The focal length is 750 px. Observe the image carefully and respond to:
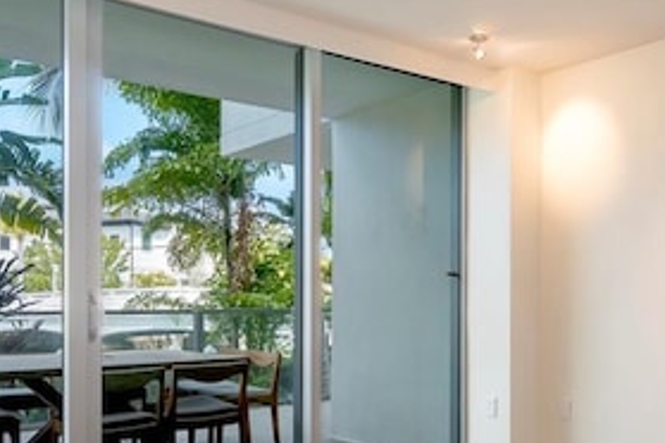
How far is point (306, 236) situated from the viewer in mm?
4221

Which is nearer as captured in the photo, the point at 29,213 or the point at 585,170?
the point at 29,213

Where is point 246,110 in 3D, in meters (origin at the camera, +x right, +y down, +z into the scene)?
(-0.43, -0.57, 4.15)

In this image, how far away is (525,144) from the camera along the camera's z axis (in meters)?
4.76

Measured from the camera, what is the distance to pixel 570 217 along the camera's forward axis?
4.58 metres

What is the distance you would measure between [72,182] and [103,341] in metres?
0.74

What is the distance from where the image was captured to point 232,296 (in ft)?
13.2

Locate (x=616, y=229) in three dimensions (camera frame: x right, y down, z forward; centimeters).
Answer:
(170, 5, 429)

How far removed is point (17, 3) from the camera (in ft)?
11.7

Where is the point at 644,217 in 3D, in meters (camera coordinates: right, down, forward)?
(1.81, -0.02, 4.14)

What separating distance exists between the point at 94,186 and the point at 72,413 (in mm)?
1030

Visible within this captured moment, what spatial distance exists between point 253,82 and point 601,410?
2768 mm

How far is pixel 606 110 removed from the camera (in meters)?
4.42

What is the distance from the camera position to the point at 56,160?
141 inches

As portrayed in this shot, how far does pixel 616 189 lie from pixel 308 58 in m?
1.94

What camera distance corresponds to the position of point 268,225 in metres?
4.16

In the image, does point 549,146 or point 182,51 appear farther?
point 549,146

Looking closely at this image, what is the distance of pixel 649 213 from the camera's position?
4.11 m

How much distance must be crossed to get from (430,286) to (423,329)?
0.29 metres

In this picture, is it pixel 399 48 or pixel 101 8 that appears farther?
pixel 399 48

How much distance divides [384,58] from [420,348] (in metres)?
1.85
